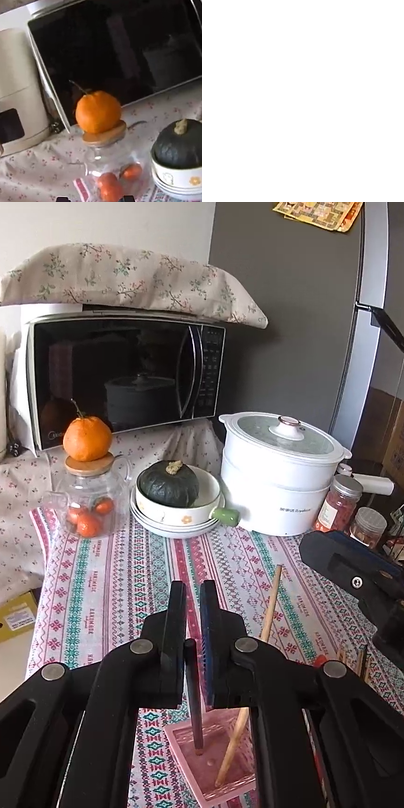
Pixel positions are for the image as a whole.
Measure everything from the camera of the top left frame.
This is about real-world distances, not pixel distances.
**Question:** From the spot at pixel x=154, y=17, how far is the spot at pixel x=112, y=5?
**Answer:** ~97 millimeters

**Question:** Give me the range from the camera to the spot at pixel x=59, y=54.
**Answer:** ~584 millimeters

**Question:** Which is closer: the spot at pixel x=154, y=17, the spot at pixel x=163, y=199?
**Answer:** the spot at pixel x=163, y=199

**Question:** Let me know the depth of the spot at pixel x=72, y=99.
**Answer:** ~611 millimeters

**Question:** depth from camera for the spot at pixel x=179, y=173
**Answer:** ~414 millimeters

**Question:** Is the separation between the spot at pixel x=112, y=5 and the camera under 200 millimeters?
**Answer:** no

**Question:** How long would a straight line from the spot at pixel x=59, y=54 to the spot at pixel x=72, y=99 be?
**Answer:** ~100 millimeters

